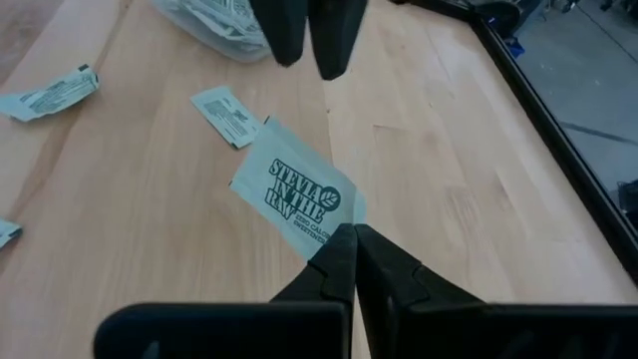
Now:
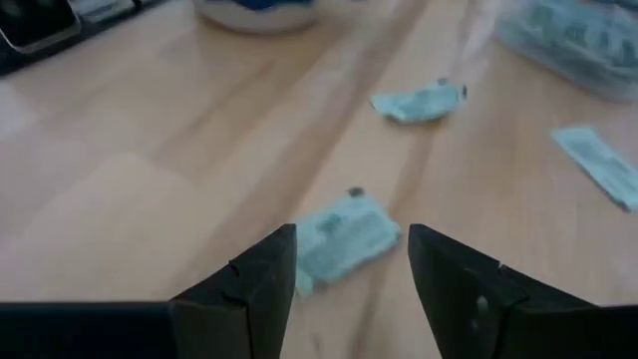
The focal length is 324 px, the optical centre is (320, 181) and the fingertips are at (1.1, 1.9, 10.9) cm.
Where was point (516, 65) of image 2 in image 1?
[173, 33]
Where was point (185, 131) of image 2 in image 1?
out of view
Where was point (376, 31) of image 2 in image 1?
[8, 16]
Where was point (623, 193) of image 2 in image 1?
[236, 137]
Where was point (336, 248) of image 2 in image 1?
out of view
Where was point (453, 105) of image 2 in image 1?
[90, 90]
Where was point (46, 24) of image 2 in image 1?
out of view
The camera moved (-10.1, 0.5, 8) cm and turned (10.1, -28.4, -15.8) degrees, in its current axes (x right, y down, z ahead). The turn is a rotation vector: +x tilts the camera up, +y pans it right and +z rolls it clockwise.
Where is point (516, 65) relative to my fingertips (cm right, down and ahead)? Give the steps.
In image 1: (173, 33)
Lens distortion: small
Corrected for the turn = (173, 33) rotated by (-10.1, 28.4, 15.8) degrees = (377, 95)
Parallax in x = 377 - 516 = -139 px
Pixels from centre = 377 - 320 = 57 px
Depth = (focal length * move right - pixels from centre * move ahead) / parallax = (324 * (-10.1) - 57 * 8) / (-139) = (-3272.4 - 456) / (-139) = -3728.4 / (-139) = 26.8 cm
Right of the camera ~ 16.4 cm
Down from the camera ~ -9.7 cm
Offset = (right, down, depth) - fingertips = (16.4, -9.7, 26.8) - (1.1, 1.9, 10.9) = (15.3, -11.6, 15.9) cm
Between the fingers? no
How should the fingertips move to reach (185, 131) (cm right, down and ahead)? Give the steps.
In image 1: out of view, so can't triangulate
Estimated depth ~ 17.0 cm
Right of the camera = (x - centre x) * depth / focal length = (185 - 320) * 17.0 / 324 = -7.1 cm
Down from the camera = (y - centre y) * depth / focal length = (131 - 181) * 17.0 / 324 = -2.6 cm
Offset = (right, down, depth) - fingertips = (-7.1, -2.6, 17.0) - (1.1, 1.9, 10.9) = (-8.2, -4.5, 6.1) cm
Between the fingers? no
